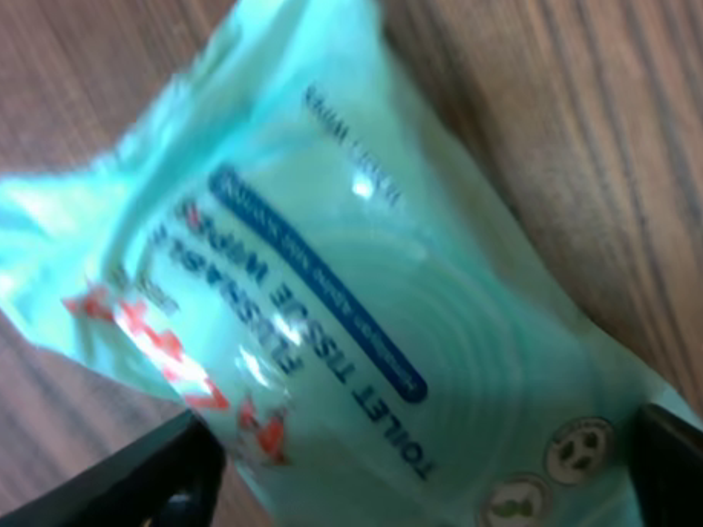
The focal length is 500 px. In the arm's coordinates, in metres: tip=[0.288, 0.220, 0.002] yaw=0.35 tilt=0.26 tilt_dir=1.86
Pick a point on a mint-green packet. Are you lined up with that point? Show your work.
Mint-green packet: pixel (279, 265)
Where the gripper would land: (424, 431)
Gap right in the image ≈ -0.021 m
Gap up in the image ≈ 0.036 m
Image right, in the arm's axes = (cos(yaw), sin(yaw)) = (cos(0.35), sin(0.35)) = (0.939, 0.343)
Image up, in the arm's axes = (-sin(yaw), cos(yaw)) = (-0.343, 0.939)
Move = gap right × image right + gap up × image up = -0.021 × (0.939, 0.343) + 0.036 × (-0.343, 0.939) = (-0.032, 0.027) m
Goal = tip + move = (0.288, 0.220) + (-0.032, 0.027) = (0.256, 0.247) m
Distance to move = √((-0.032)² + 0.027²) = 0.042 m
Lined up (within 0.02 m)? 0.042 ≥ 0.02, so no
